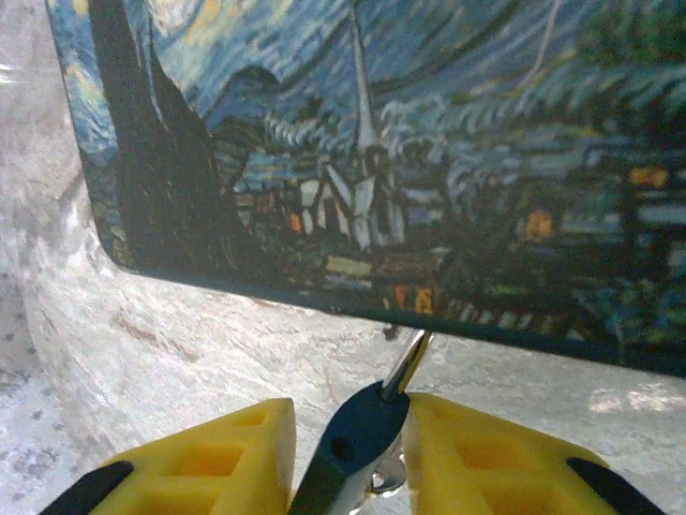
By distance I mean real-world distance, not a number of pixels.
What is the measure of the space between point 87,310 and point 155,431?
129 millimetres

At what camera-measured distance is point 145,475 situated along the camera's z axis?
0.201 ft

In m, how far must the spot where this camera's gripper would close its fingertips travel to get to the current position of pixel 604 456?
0.077

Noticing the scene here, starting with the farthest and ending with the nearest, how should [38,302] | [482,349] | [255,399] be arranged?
[38,302] > [255,399] > [482,349]

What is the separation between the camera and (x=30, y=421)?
0.545 meters

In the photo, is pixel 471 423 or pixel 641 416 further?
pixel 641 416

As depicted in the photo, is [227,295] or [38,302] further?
[38,302]

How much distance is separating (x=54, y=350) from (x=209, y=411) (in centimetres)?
33.2

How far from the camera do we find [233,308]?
0.722 feet

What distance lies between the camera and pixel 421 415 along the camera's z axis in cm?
8.0

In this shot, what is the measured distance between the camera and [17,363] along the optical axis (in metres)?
0.559

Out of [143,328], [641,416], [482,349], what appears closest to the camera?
[641,416]

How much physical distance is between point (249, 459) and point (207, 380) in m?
0.209

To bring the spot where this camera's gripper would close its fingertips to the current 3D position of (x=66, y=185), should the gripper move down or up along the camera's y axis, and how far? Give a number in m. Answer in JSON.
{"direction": "up", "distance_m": 0.094}

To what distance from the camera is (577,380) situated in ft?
0.378

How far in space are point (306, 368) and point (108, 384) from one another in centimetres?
28.4

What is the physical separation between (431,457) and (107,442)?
47.0cm

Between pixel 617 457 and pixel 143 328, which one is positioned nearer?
pixel 617 457

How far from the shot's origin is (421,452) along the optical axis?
0.073 m

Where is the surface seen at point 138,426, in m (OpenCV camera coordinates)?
(-0.178, 0.146, 0.357)

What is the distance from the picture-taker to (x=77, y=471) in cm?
55.7

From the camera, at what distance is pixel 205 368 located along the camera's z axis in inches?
10.03

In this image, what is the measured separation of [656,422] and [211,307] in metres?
0.201

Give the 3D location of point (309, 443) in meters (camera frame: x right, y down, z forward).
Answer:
(-0.018, 0.091, 0.204)

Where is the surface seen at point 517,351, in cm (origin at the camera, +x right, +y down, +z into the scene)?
(5.1, 2.8, 12.5)

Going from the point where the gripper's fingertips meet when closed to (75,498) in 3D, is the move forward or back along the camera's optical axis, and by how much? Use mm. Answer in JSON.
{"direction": "back", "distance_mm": 37}

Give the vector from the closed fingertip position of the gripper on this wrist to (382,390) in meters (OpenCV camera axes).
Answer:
(0.006, -0.009, -0.011)
